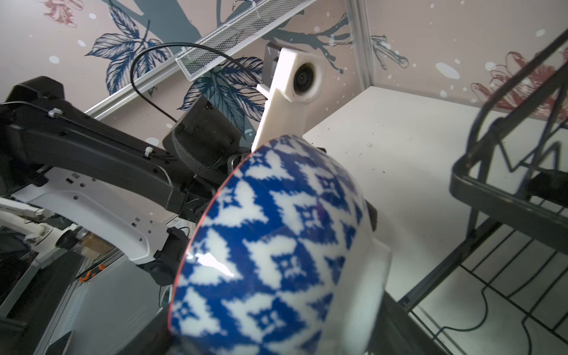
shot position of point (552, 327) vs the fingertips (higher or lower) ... lower
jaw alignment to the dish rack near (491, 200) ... right 4.4in, then up 1.1in
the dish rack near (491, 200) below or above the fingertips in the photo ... above
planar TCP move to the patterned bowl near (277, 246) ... left 0.1in, then up 1.7in
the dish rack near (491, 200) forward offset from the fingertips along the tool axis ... 1.1in
